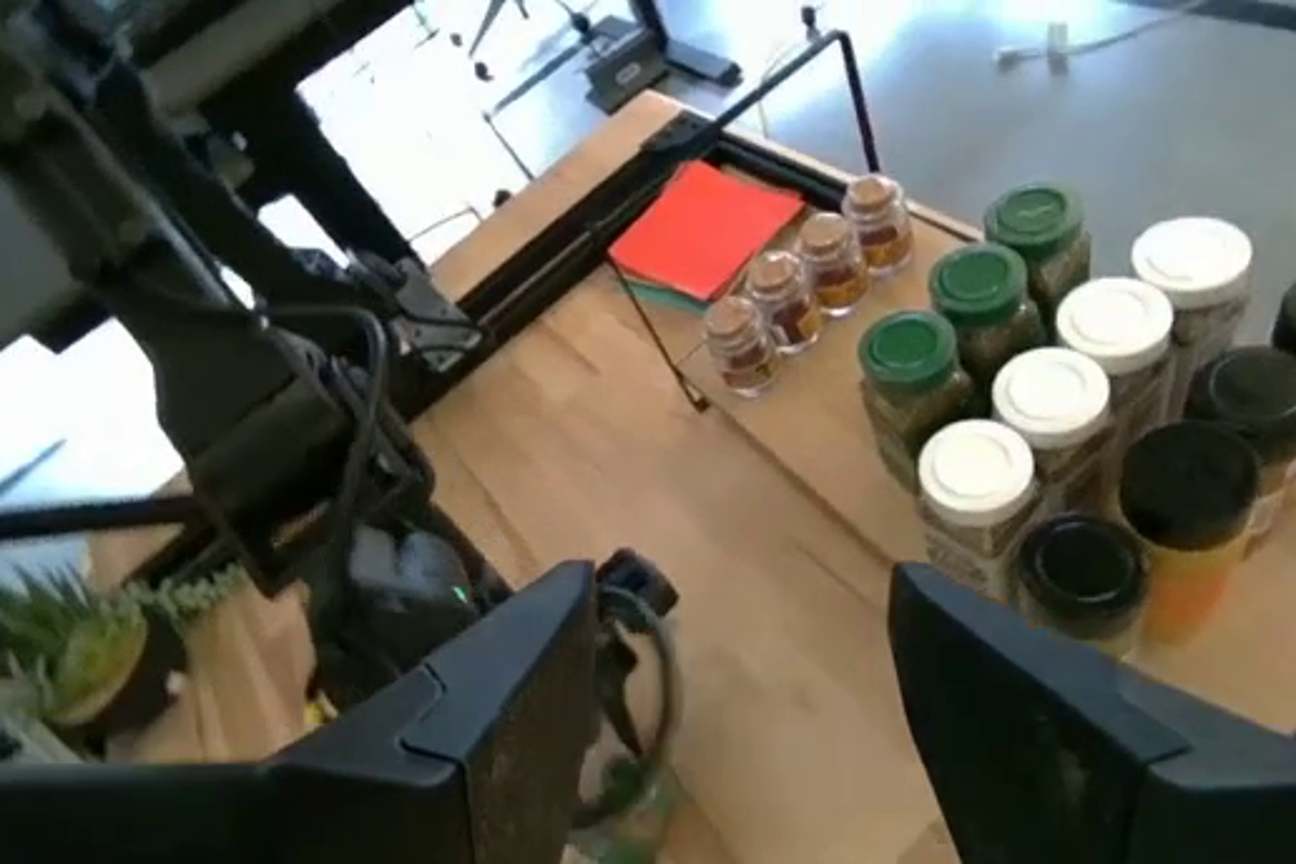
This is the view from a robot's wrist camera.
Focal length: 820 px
**Question:** Would tapping the green lid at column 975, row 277 from the right move it closer to the middle of the image?
**Answer:** Yes

**Question:** Would the horizontal pixel coordinate of the centre be smaller than that of the green lid?
**Answer:** Yes

